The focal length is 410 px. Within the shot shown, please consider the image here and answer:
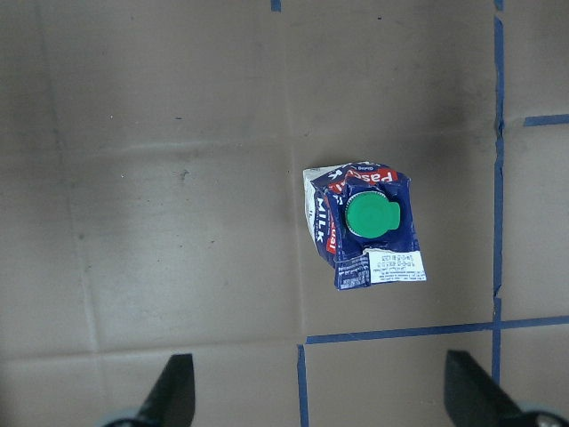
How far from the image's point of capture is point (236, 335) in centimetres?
49.5

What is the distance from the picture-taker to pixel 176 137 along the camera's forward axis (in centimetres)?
45.3

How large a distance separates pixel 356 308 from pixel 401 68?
276 millimetres

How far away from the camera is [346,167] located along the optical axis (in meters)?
0.331

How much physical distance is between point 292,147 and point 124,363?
1.075 feet

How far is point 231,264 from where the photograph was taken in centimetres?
47.9

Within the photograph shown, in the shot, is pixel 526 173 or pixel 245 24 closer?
pixel 245 24

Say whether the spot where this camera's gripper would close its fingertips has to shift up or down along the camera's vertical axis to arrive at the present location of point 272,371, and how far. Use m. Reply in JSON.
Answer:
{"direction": "down", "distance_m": 0.133}

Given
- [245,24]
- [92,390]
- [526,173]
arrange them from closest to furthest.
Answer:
[245,24] → [526,173] → [92,390]

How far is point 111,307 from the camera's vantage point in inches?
19.11

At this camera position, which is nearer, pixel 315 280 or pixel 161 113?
pixel 161 113

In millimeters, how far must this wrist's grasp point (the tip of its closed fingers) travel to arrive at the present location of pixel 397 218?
145

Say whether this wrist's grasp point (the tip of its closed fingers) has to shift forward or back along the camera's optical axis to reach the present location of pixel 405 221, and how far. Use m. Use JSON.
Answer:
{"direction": "forward", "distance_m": 0.120}

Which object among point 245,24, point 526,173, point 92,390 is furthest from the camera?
point 92,390

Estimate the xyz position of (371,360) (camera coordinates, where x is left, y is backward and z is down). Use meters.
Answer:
(-0.104, -0.503, 0.178)

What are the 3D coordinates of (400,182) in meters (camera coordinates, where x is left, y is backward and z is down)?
(-0.079, -0.284, -0.022)

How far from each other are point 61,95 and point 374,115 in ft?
1.113

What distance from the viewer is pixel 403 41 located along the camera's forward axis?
1.440 ft

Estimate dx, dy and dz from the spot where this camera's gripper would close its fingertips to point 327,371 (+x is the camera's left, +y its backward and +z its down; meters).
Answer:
(-0.039, -0.344, 0.134)

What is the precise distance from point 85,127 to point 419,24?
375mm

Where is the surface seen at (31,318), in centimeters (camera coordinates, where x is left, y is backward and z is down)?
(30.1, -48.6, 12.2)

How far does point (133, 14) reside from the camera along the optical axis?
0.430 meters

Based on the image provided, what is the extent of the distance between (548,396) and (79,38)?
693 mm

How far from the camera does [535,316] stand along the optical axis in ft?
1.629

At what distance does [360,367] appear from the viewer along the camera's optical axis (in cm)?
50.5

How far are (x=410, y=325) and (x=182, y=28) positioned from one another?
0.422 m

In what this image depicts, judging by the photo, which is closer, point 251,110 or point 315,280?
point 251,110
